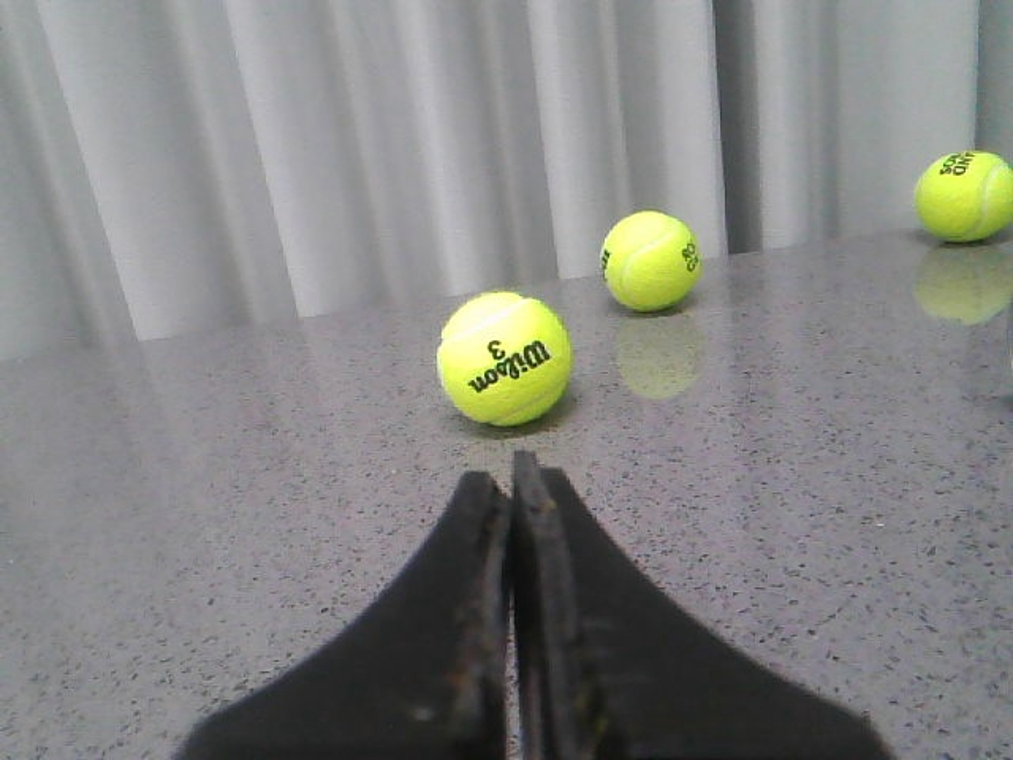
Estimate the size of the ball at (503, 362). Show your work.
True size ≈ 6.6 cm
Opposite edges: (488, 423), (520, 294)
Size in the image = √((520 − 488)² + (423 − 294)²) = 133 px
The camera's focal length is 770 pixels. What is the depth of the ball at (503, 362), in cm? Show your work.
Distance = focal length × true size ÷ size in the image = 770 × 6.6 ÷ 133 = 38.2 cm
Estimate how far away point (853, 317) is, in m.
0.473
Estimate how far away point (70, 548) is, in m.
0.350
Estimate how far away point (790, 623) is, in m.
0.235
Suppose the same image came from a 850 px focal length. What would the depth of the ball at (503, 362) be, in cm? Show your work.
Distance = focal length × true size ÷ size in the image = 850 × 6.6 ÷ 133 = 42.2 cm
